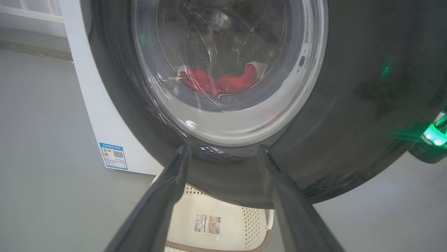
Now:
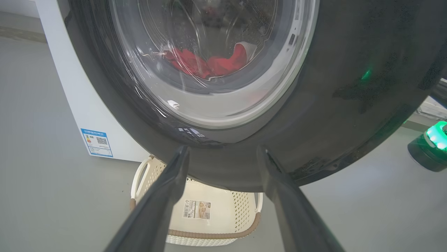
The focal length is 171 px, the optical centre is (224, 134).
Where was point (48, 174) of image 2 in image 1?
[66, 185]
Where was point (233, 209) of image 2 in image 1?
[243, 225]
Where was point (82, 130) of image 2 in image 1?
[100, 144]
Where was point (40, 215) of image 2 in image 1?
[58, 225]
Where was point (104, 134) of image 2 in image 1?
[121, 148]
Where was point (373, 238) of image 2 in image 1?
out of view
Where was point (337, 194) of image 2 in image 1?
[351, 212]
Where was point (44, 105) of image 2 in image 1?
[66, 119]
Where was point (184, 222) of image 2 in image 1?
[194, 236]
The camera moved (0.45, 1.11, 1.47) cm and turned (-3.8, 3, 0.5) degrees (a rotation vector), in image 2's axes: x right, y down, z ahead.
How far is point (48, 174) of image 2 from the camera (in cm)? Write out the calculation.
Same point in image 1: (66, 185)
Lens distortion: too large to triangulate
Estimated depth: about 45.0 cm
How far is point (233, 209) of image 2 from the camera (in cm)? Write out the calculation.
Same point in image 1: (243, 225)
Lens distortion: small
With the camera's turn undone = (243, 225) rotated by (3.8, -3, -0.5) degrees = (234, 210)
Parallax in x = 234 - 233 = 1 px, too small to triangulate
Estimated depth: about 54.0 cm
